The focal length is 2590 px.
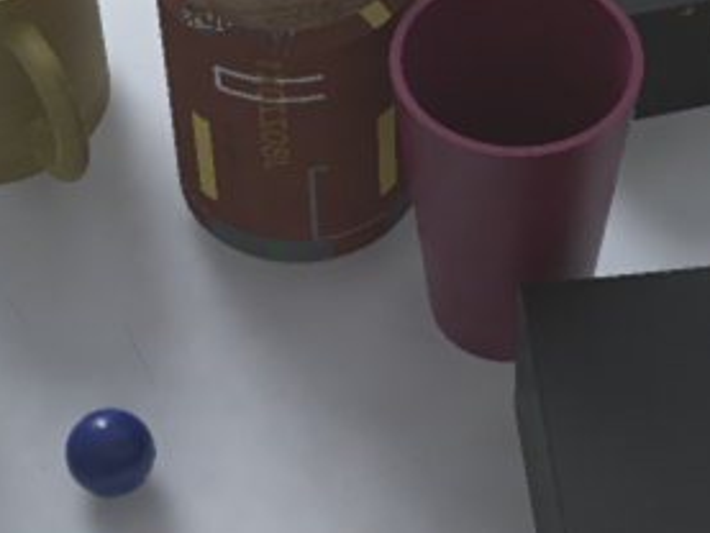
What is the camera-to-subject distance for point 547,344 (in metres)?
0.737

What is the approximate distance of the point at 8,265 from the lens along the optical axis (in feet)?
2.757

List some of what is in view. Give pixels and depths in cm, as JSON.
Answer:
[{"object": "ball", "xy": [111, 452], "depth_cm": 76.6}, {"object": "jar", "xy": [285, 39], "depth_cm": 75.1}]

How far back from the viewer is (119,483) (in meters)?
0.769

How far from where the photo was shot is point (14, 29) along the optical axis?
0.803 m

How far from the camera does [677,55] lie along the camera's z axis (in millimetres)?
848

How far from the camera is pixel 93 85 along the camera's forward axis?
2.825 ft

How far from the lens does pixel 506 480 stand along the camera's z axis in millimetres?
785
